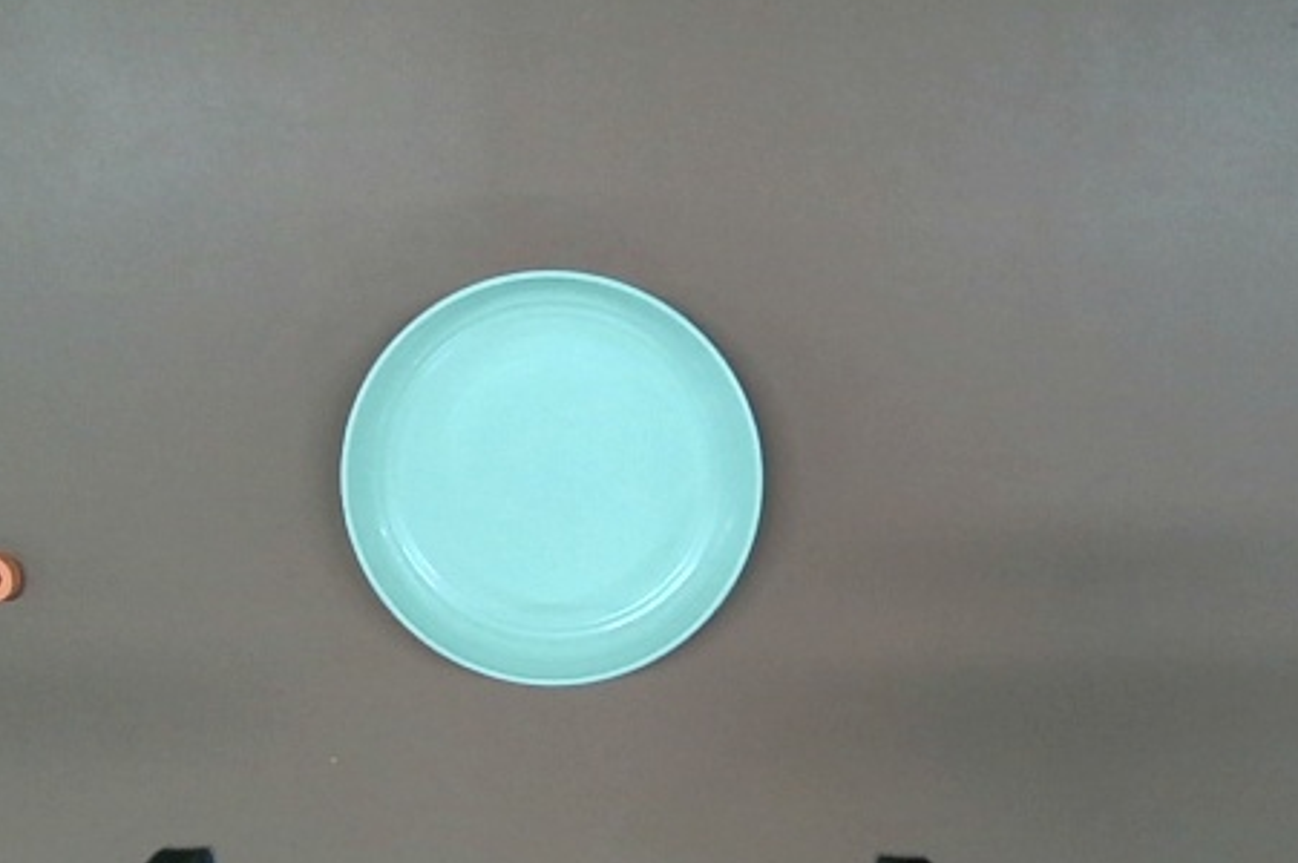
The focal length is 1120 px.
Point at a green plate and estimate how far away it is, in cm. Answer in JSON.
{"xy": [554, 455], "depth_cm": 54.5}
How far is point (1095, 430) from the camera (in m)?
0.55
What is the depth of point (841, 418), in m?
0.55
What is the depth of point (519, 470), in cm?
54.6
